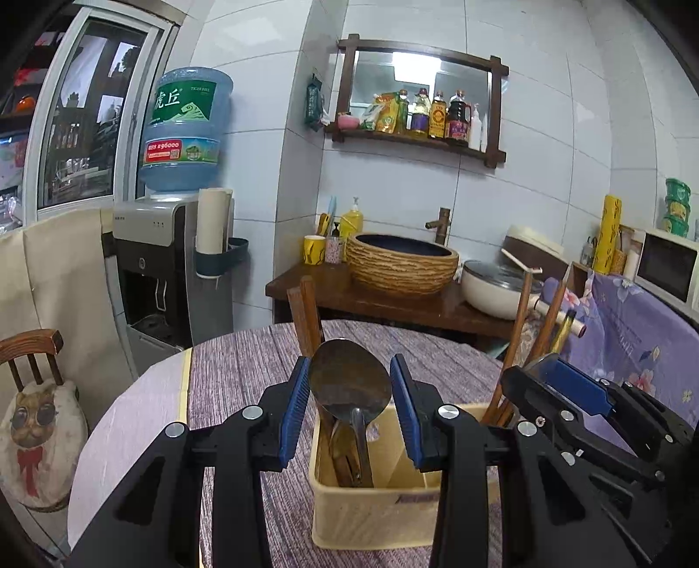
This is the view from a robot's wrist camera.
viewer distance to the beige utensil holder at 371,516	5 inches
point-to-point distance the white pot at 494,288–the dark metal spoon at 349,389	27 inches
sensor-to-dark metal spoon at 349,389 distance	4 inches
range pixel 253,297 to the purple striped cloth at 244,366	20 inches
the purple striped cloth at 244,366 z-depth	16 inches
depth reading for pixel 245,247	29 inches
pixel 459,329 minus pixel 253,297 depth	-7 inches
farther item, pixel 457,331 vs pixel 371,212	pixel 371,212
